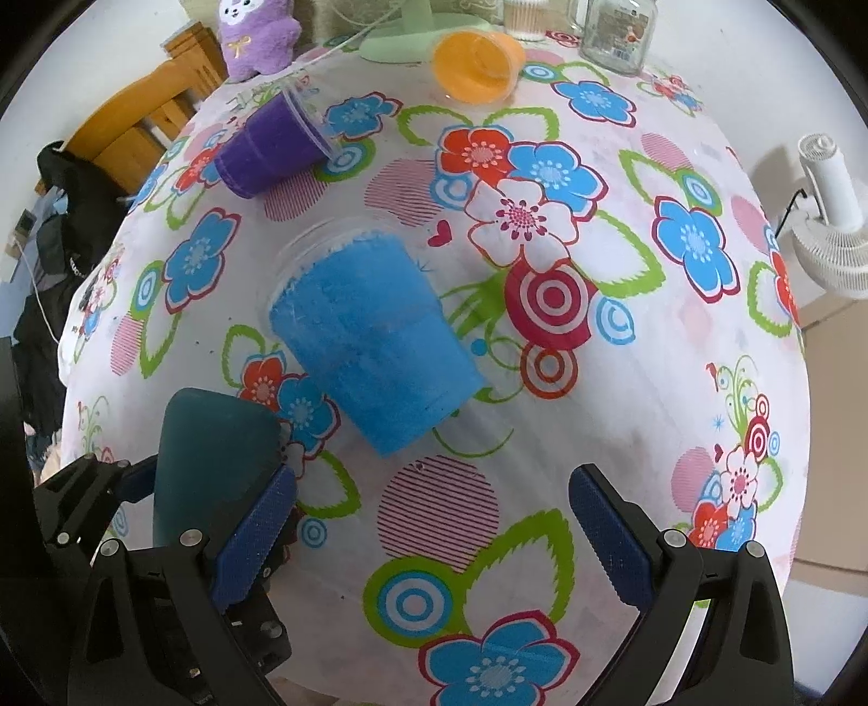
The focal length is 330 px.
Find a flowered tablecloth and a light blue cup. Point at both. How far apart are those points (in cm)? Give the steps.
Flowered tablecloth: at (623, 380), depth ≈ 15.2 cm
Light blue cup: at (374, 342), depth ≈ 11.0 cm
Difference in the image plane ≈ 11.9 cm
Depth difference = 15.2 - 11.0 = 4.2 cm
Total distance = √(difference in the image plane² + depth difference²) = √(11.9² + 4.2²) = 12.6 cm
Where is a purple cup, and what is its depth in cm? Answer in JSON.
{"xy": [272, 150], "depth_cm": 16.8}
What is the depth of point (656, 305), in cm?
15.8
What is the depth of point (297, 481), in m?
0.16
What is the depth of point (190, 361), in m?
0.18
